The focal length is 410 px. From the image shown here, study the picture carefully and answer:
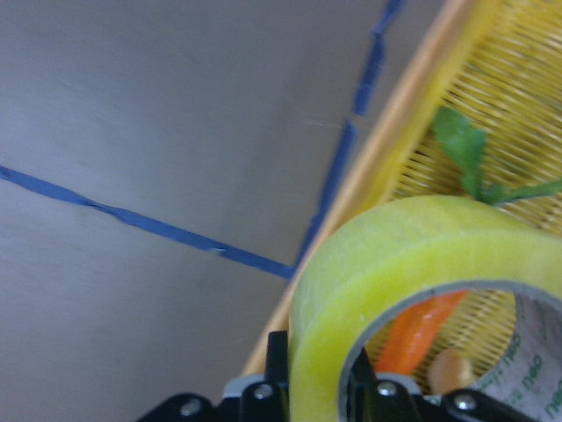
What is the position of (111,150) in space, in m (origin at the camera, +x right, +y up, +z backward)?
(-0.115, 0.038, -0.267)

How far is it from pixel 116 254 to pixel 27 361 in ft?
0.385

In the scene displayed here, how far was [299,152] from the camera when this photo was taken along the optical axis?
0.870 ft

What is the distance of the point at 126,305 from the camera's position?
0.294 metres

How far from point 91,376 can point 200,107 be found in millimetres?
221

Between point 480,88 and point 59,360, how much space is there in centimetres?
35.1

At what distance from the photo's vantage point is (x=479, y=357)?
0.934ft

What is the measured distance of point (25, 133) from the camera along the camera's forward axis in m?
0.266

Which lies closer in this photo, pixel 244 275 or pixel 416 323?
pixel 416 323

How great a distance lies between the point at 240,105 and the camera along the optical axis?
25.9cm

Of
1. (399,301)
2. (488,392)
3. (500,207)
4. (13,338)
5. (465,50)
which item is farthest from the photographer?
(13,338)

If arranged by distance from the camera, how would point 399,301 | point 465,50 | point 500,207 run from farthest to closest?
point 500,207
point 465,50
point 399,301

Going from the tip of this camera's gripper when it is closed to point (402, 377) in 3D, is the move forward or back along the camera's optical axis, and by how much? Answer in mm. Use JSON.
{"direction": "back", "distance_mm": 36}

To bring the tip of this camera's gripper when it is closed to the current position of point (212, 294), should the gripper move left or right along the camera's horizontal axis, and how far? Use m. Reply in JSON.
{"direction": "left", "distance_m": 0.063}

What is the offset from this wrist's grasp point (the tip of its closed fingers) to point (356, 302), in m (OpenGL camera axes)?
(0.010, 0.031, 0.036)

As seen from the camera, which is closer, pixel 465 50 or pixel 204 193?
pixel 465 50

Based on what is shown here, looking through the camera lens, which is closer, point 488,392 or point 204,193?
point 488,392

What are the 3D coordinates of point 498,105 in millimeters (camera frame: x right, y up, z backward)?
(130, 63, -248)

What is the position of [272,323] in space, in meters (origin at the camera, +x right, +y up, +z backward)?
(-0.010, -0.081, -0.286)

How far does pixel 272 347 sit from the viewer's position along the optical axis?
0.144m

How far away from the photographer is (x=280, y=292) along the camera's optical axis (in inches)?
11.40

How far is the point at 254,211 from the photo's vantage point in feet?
0.904

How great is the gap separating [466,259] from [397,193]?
14.5 cm

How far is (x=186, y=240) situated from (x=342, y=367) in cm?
17.9

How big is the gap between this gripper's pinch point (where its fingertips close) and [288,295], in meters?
0.128

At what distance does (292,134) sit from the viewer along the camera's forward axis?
0.263 m

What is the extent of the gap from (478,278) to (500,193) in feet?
0.541
